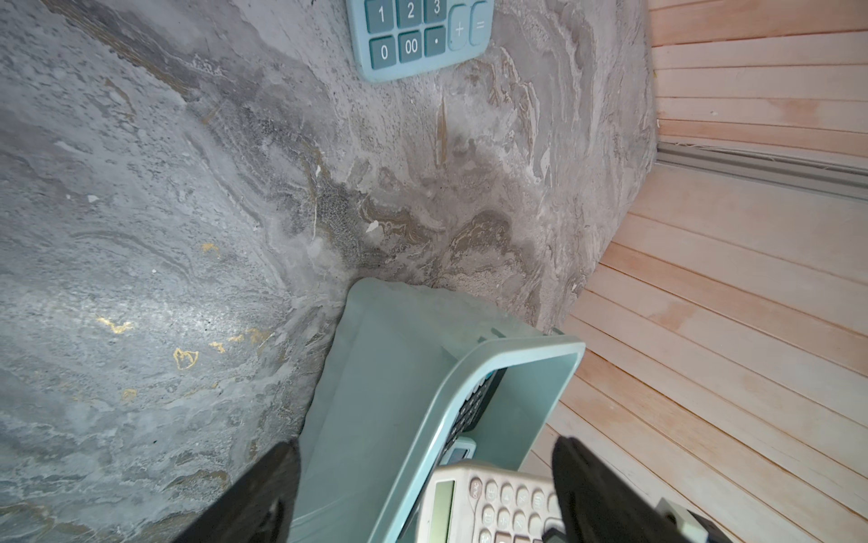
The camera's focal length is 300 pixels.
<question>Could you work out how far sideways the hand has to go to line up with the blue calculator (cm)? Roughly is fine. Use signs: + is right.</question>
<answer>-1</answer>
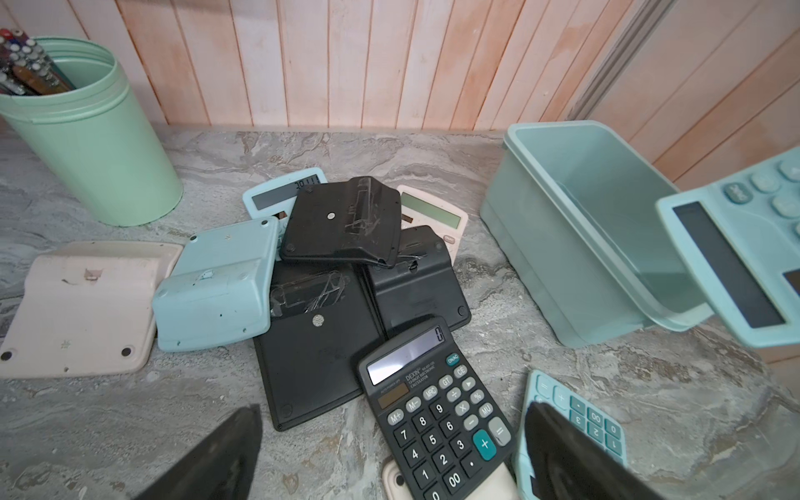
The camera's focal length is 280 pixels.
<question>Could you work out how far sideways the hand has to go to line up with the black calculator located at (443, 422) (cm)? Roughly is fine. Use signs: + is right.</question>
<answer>+5</answer>
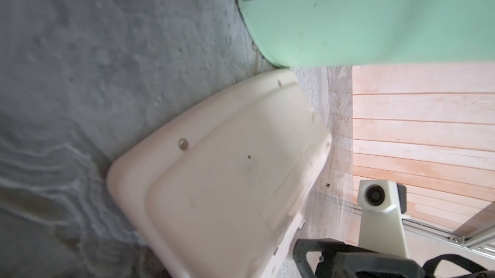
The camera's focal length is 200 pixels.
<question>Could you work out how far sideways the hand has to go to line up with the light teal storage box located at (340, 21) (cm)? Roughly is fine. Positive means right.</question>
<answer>+3</answer>
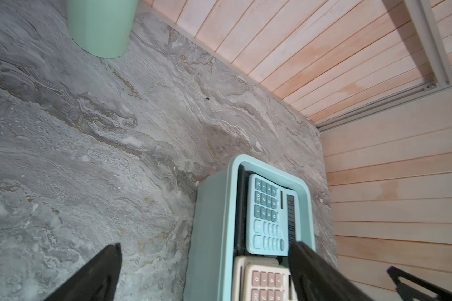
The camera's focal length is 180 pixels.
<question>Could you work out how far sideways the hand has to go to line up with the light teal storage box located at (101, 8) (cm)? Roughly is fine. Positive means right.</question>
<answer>-15</answer>
